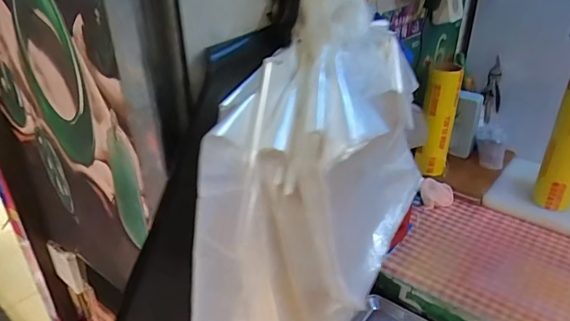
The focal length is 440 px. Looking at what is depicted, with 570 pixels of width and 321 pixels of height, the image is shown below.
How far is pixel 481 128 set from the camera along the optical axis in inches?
51.86

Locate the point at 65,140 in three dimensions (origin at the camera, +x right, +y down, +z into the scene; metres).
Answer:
(-0.319, -0.029, 0.632)

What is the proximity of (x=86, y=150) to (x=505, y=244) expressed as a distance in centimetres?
95.8

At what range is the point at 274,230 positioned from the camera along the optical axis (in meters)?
0.447

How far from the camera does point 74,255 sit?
84.6 cm

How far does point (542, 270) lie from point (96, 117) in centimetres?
98.0

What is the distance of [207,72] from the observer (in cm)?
38.2

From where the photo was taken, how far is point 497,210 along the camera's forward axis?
46.81 inches

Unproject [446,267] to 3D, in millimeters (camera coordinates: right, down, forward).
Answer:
(368, 244, 992)

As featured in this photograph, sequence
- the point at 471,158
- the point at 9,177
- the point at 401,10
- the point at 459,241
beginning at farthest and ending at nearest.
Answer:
the point at 471,158, the point at 459,241, the point at 401,10, the point at 9,177

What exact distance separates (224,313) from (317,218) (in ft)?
0.449

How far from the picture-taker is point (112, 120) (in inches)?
19.73

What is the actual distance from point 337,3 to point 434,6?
2.175 ft

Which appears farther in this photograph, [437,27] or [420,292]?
[437,27]

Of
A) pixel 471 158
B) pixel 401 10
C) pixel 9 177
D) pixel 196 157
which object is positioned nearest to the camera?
pixel 196 157

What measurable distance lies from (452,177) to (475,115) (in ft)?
0.675

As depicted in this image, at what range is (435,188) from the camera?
47.92 inches

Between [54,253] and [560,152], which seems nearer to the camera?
[54,253]

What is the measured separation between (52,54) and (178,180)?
0.987 feet

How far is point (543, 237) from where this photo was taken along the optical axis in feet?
3.559

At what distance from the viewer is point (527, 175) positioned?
1.232 m

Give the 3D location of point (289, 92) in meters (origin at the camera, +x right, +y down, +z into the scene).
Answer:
(0.004, -0.067, 0.428)

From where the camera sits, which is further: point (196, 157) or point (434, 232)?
point (434, 232)
